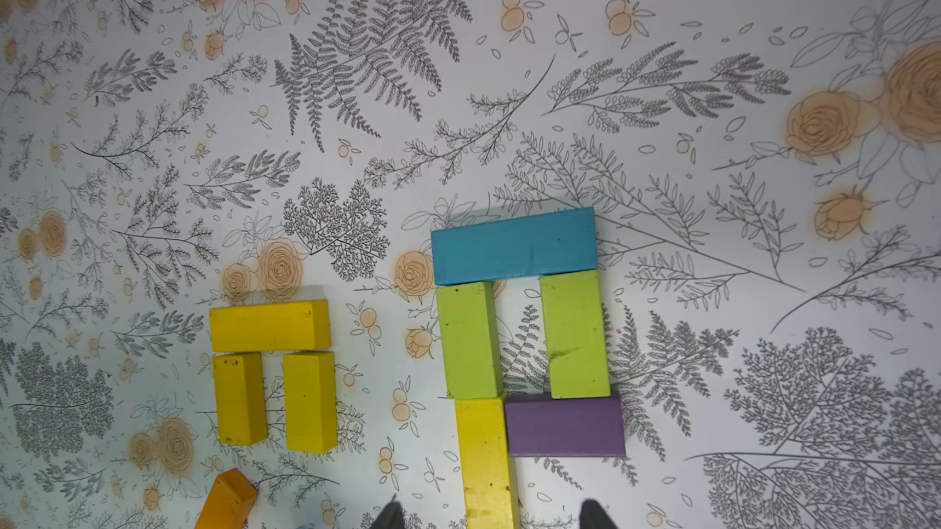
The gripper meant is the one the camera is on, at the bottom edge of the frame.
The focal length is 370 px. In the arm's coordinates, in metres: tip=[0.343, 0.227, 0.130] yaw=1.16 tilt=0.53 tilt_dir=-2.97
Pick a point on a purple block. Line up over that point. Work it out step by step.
Purple block: pixel (564, 425)
Going straight down, the gripper lands at: (548, 410)
Error right in the picture ≈ 0.008 m
Error up in the picture ≈ -0.006 m
Picture right, in the arm's axes = (cos(yaw), sin(yaw)) = (cos(1.16), sin(1.16)) = (0.399, 0.917)
Picture up, in the arm's axes = (-sin(yaw), cos(yaw)) = (-0.917, 0.399)
Move = error right × picture right + error up × picture up = 0.008 × (0.399, 0.917) + (-0.006) × (-0.917, 0.399) = (0.009, 0.005) m
Goal = tip + move = (0.343, 0.227) + (0.009, 0.005) = (0.352, 0.232) m
Length of the move = √(0.009² + 0.005²) = 0.010 m
Lined up before the move (within 0.02 m)? 0.010 < 0.02, so yes
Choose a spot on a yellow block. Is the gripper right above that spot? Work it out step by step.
Yellow block: pixel (491, 481)
Going straight down, the gripper lands at: (548, 410)
Error right in the picture ≈ -0.032 m
Error up in the picture ≈ -0.040 m
Picture right, in the arm's axes = (cos(yaw), sin(yaw)) = (cos(1.16), sin(1.16)) = (0.399, 0.917)
Picture up, in the arm's axes = (-sin(yaw), cos(yaw)) = (-0.917, 0.399)
Move = error right × picture right + error up × picture up = -0.032 × (0.399, 0.917) + (-0.040) × (-0.917, 0.399) = (0.024, -0.045) m
Goal = tip + move = (0.343, 0.227) + (0.024, -0.045) = (0.367, 0.182) m
Length of the move = √(0.024² + (-0.045)²) = 0.051 m
Lined up (within 0.02 m)? 0.051 ≥ 0.02, so no
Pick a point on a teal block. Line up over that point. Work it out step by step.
Teal block: pixel (512, 246)
Going straight down, the gripper lands at: (548, 410)
Error right in the picture ≈ -0.019 m
Error up in the picture ≈ 0.080 m
Picture right, in the arm's axes = (cos(yaw), sin(yaw)) = (cos(1.16), sin(1.16)) = (0.399, 0.917)
Picture up, in the arm's axes = (-sin(yaw), cos(yaw)) = (-0.917, 0.399)
Move = error right × picture right + error up × picture up = -0.019 × (0.399, 0.917) + 0.080 × (-0.917, 0.399) = (-0.081, 0.014) m
Goal = tip + move = (0.343, 0.227) + (-0.081, 0.014) = (0.262, 0.241) m
Length of the move = √((-0.081)² + 0.014²) = 0.082 m
Lined up before the move (within 0.02 m)? 0.082 ≥ 0.02, so no
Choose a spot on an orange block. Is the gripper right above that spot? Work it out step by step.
Orange block: pixel (219, 524)
Going straight down, the gripper lands at: (548, 410)
Error right in the picture ≈ -0.239 m
Error up in the picture ≈ -0.100 m
Picture right, in the arm's axes = (cos(yaw), sin(yaw)) = (cos(1.16), sin(1.16)) = (0.399, 0.917)
Picture up, in the arm's axes = (-sin(yaw), cos(yaw)) = (-0.917, 0.399)
Move = error right × picture right + error up × picture up = -0.239 × (0.399, 0.917) + (-0.100) × (-0.917, 0.399) = (-0.004, -0.259) m
Goal = tip + move = (0.343, 0.227) + (-0.004, -0.259) = (0.339, -0.032) m
Length of the move = √((-0.004)² + (-0.259)²) = 0.259 m
Lined up (within 0.02 m)? 0.259 ≥ 0.02, so no
